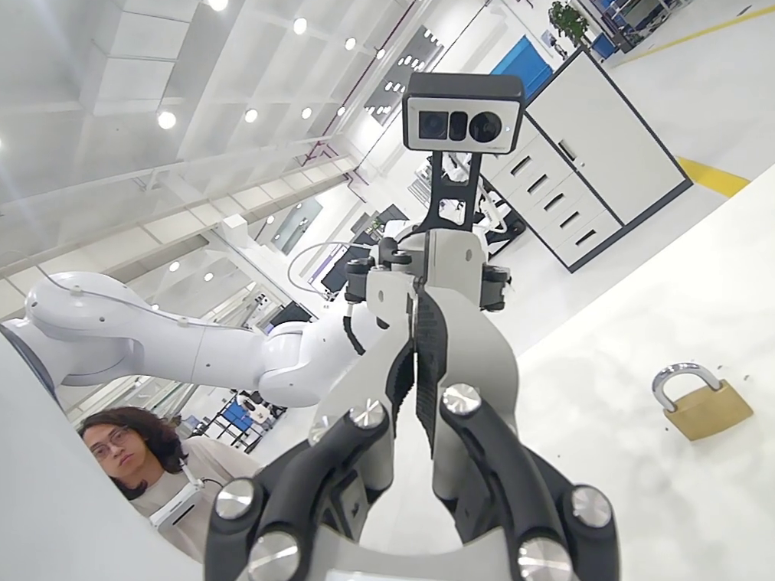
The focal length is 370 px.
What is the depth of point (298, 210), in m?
5.63
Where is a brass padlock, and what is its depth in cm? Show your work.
Position in the image: (713, 408)
Opposite edges: (674, 425), (718, 380)
Size in the image = √((718 - 674)² + (425 - 380)²) = 63 px
Real size ≈ 4.1 cm
Distance = focal length · real size / size in the image = 370 · 4.1 / 63 = 24.1 cm
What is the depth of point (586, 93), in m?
1.54
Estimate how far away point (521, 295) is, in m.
2.34
